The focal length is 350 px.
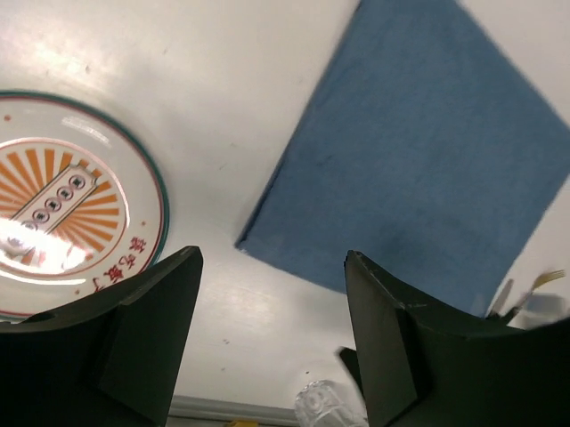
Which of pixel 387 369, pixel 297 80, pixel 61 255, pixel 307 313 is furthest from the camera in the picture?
pixel 307 313

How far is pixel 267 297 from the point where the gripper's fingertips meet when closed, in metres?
0.289

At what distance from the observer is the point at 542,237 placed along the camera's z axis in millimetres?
613

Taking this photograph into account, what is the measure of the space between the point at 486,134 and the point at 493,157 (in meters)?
0.039

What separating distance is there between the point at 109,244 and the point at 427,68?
15.55 inches

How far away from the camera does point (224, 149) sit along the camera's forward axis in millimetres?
351

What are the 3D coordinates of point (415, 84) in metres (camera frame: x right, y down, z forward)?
(0.152, -0.154, 0.406)

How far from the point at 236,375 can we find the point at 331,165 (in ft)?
0.953

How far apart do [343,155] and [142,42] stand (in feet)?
0.746

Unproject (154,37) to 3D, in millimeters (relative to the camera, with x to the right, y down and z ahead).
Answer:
(-112, -154, 298)

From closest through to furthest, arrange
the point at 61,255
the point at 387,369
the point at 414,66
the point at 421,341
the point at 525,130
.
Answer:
1. the point at 421,341
2. the point at 387,369
3. the point at 61,255
4. the point at 414,66
5. the point at 525,130

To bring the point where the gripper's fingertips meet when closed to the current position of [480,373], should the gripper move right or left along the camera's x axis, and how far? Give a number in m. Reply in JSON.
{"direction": "right", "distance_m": 0.035}

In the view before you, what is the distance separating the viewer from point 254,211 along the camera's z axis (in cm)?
38.3

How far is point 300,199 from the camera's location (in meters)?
0.393

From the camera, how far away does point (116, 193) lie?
1.053ft

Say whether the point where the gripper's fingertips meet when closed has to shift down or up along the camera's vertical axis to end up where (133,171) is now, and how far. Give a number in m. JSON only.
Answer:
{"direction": "up", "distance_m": 0.059}

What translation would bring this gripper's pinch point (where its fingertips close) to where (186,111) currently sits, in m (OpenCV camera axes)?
(-0.086, -0.115, 0.177)

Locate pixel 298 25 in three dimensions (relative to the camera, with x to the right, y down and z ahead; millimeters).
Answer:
(13, -188, 341)

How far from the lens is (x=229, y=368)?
0.438 m

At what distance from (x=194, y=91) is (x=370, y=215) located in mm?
252

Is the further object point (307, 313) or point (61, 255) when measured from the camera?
point (307, 313)

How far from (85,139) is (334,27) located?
26.2 cm

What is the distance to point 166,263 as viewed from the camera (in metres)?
0.121

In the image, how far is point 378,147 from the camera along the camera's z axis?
0.412m

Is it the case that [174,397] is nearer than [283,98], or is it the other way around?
[283,98]

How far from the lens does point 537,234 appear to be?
0.604m

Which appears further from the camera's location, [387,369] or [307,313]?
[307,313]
